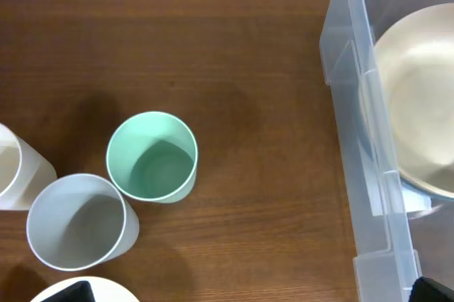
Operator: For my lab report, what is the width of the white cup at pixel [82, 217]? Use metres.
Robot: Roughly 0.100 metres
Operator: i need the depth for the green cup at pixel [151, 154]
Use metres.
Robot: Roughly 0.346 metres
